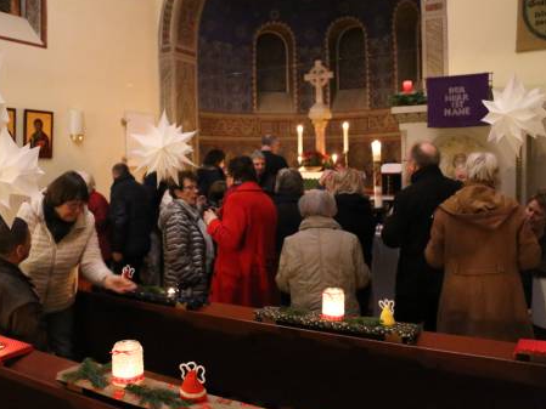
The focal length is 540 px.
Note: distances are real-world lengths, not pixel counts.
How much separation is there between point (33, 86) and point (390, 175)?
4.99 m

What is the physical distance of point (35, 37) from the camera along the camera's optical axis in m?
7.16

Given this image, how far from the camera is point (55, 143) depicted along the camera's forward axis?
7.38 metres

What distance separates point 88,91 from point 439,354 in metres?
6.87

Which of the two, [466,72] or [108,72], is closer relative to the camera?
[466,72]

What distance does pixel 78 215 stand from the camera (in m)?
2.89

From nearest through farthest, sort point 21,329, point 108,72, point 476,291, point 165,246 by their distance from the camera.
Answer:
point 21,329 < point 476,291 < point 165,246 < point 108,72

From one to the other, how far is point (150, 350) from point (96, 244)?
71 cm

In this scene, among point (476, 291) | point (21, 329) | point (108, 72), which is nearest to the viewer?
point (21, 329)

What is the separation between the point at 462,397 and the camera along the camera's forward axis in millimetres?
2361

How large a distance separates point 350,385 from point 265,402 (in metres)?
0.61

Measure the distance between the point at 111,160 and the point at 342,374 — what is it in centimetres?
653

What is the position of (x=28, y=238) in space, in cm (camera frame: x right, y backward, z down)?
(-114, -246, 16)

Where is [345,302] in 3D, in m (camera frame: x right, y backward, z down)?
(0.42, -3.13, 0.56)

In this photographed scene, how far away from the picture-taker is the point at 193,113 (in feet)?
30.9

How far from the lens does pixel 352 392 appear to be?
2.62 metres

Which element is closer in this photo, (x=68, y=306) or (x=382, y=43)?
(x=68, y=306)

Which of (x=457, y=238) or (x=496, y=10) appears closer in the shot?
(x=457, y=238)

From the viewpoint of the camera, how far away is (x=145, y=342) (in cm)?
323

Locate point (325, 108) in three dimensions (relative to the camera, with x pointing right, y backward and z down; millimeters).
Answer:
(1021, -10639, -1893)

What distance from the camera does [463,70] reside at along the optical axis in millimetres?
6721

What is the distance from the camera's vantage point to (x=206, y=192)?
5.98 meters

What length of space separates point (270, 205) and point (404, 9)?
9479mm
